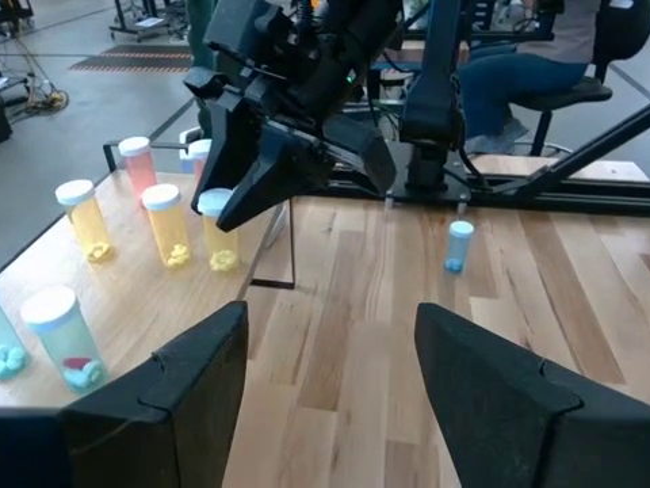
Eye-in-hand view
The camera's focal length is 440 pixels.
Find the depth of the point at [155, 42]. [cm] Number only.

498.7

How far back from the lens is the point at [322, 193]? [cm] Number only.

70.4

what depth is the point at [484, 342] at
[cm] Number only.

8.4

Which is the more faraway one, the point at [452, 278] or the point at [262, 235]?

point at [452, 278]

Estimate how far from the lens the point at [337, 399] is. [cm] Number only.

40.8

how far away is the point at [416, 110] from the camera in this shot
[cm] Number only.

60.9

